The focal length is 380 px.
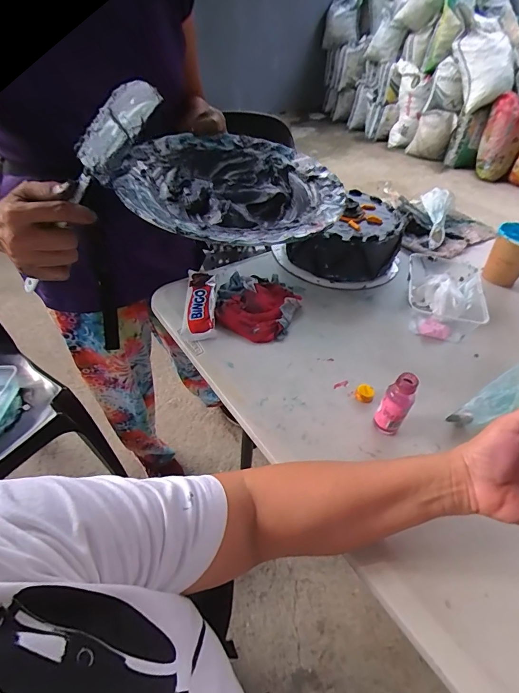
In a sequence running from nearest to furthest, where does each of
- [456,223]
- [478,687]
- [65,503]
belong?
1. [65,503]
2. [478,687]
3. [456,223]

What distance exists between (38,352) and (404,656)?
1.435 metres

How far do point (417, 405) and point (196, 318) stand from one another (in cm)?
32.1

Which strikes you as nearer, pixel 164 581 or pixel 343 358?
pixel 164 581

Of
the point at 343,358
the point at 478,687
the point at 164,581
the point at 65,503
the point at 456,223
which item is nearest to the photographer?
the point at 65,503

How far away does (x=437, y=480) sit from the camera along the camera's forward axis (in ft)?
1.089

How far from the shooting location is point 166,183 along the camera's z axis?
1.275ft

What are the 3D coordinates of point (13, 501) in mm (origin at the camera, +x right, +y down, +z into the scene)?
(-143, 90, 221)

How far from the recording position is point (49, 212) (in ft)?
1.057

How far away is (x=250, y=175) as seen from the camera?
1.443 feet

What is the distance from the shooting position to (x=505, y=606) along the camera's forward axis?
331 millimetres

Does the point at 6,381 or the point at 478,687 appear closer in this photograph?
the point at 478,687

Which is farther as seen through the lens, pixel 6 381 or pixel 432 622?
pixel 6 381

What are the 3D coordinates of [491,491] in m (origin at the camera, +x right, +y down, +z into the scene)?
(0.193, 0.121, 0.316)

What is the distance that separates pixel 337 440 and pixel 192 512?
0.657 feet

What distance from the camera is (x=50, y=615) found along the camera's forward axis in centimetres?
19.8

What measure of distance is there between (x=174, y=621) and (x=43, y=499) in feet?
0.382

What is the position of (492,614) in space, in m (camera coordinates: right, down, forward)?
(0.200, 0.230, 0.327)

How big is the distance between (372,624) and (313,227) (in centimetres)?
98.7

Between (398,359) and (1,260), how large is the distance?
1.619 metres

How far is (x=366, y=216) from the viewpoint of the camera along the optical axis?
2.190ft

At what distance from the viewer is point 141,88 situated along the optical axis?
0.307 m

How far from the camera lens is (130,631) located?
0.728ft
